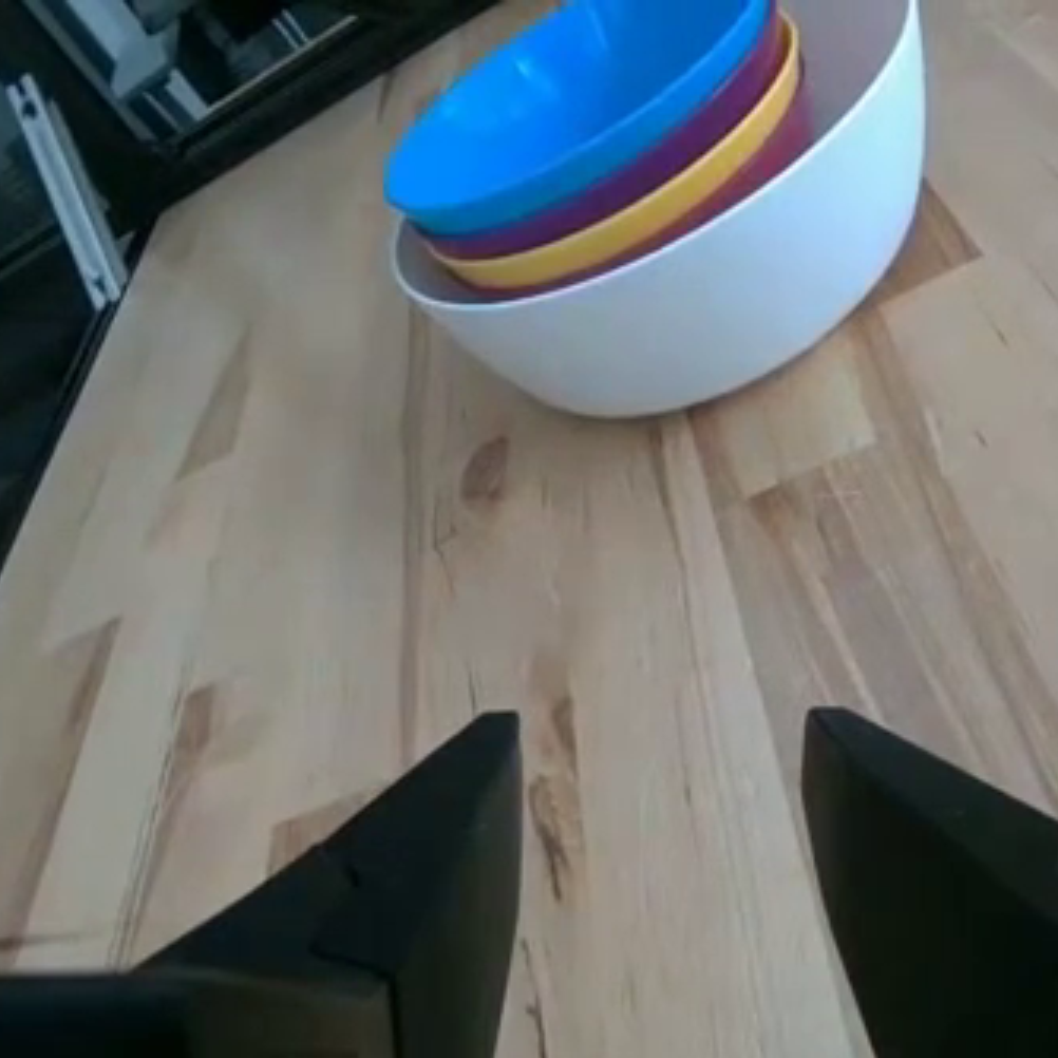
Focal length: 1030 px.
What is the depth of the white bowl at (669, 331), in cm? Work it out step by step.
True size ≈ 12.3 cm
Edge pixels: (480, 359), (922, 104)
Size in pixels = sqrt((922 - 480)^2 + (359 - 104)^2) = 510 px
Distance from the camera = focal length * true size / size in pixels = 1030 * 12.3 / 510 = 24.8 cm
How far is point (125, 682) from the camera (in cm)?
34.9
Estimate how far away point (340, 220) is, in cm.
52.2
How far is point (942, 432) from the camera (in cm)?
24.2
